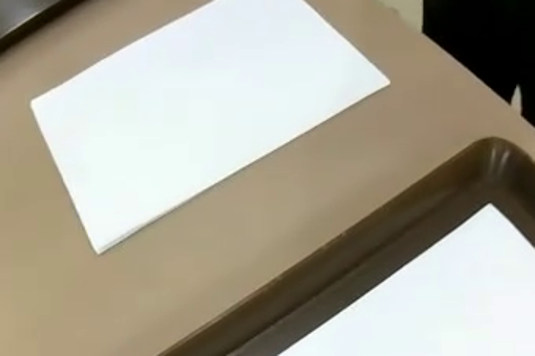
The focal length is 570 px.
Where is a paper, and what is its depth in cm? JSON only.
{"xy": [216, 89], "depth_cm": 52.1}
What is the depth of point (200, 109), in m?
0.512
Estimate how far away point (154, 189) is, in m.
0.482
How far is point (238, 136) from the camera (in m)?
0.490
